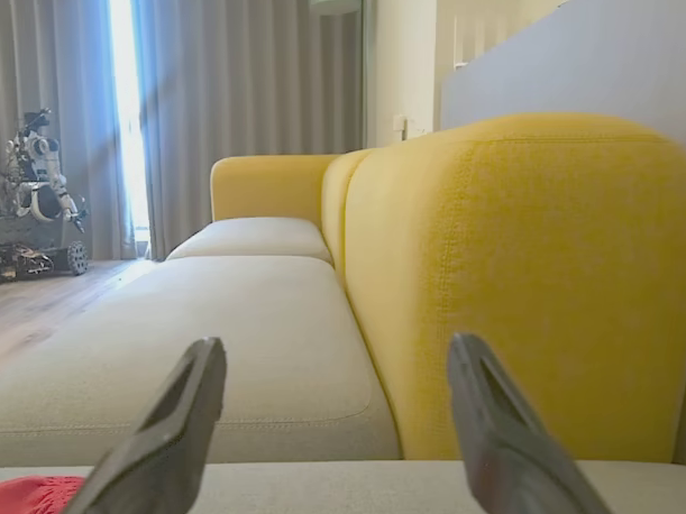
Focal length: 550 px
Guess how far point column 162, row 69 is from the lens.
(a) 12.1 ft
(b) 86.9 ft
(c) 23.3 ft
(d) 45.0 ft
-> a
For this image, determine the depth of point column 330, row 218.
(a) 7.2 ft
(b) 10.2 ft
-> a
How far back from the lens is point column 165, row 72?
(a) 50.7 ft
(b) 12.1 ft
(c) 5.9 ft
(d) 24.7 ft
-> b
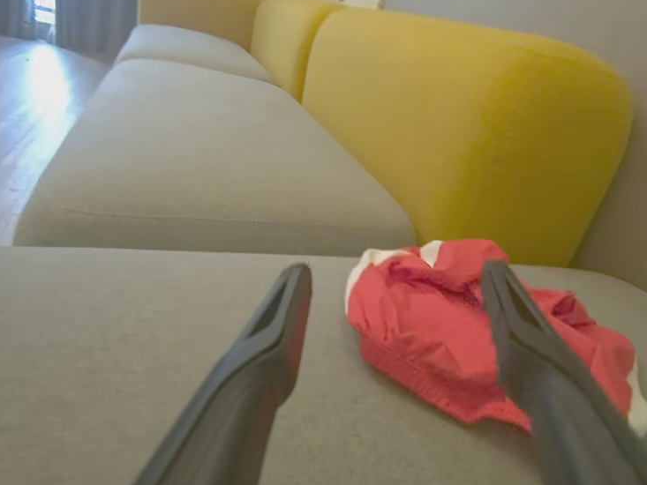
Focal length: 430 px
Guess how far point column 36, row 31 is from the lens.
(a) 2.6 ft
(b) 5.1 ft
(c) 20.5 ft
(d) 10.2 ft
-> d
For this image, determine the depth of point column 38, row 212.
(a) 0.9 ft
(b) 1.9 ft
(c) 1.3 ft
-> b
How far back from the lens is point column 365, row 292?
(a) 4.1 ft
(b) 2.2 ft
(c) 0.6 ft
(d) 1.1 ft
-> d
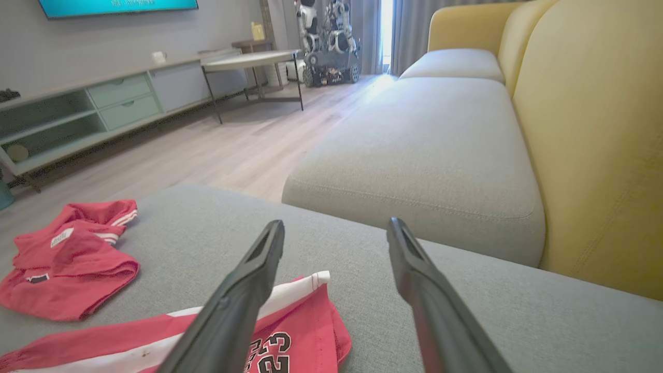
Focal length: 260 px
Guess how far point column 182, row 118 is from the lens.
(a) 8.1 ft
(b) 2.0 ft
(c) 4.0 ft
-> a
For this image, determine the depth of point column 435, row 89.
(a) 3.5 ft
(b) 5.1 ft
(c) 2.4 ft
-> a
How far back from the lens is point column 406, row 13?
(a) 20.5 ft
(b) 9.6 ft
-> b
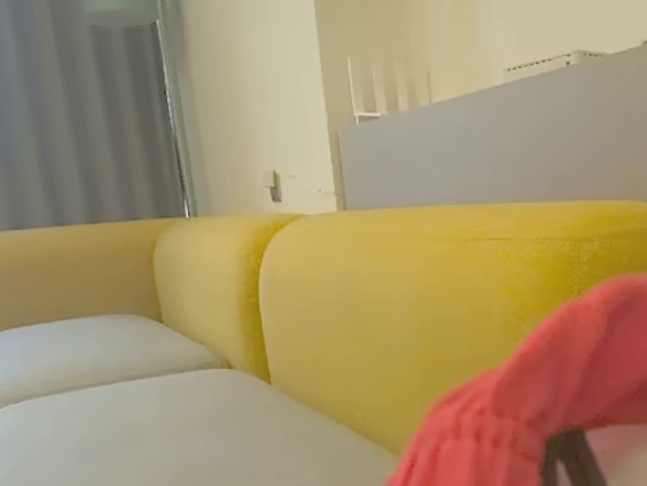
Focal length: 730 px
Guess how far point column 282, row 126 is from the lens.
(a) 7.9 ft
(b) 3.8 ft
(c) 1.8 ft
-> a
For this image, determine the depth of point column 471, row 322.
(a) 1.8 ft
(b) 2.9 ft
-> b
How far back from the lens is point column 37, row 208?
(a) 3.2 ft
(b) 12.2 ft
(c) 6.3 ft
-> b
